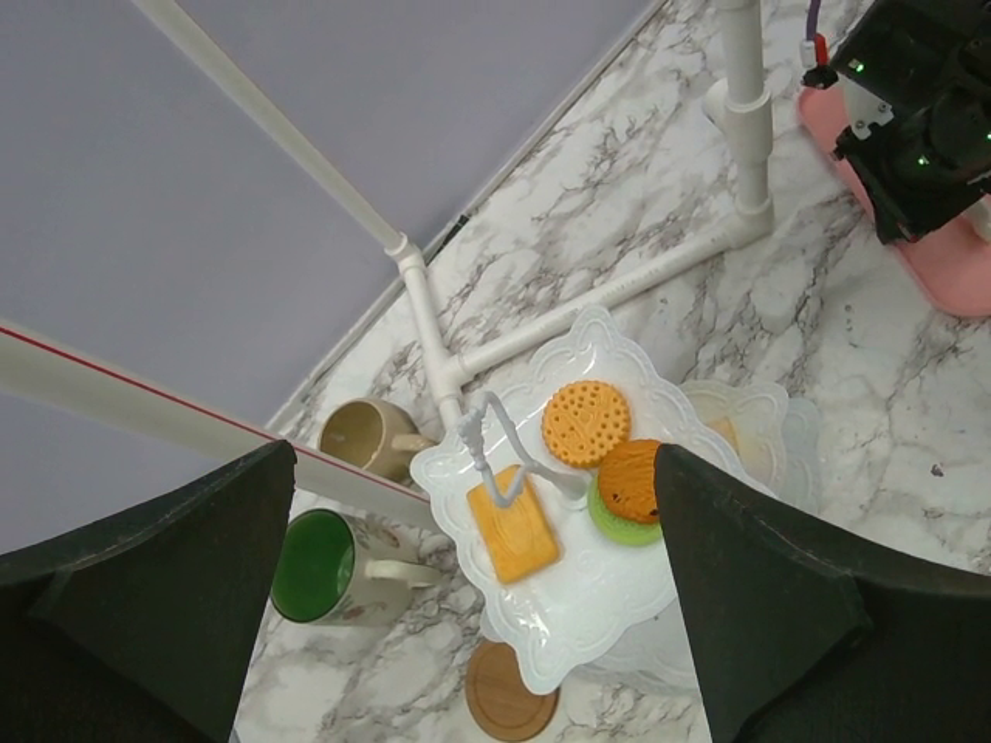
Prompt: Would a small rightward shift of the gripper, as seen by the wrist camera, take it toward or away from the round brown cookie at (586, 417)?
Response: Toward.

Prompt: Which word, right or left, makes 'the round brown cookie is not to the ___ of the gripper' false from the camera's view?
Response: Right.

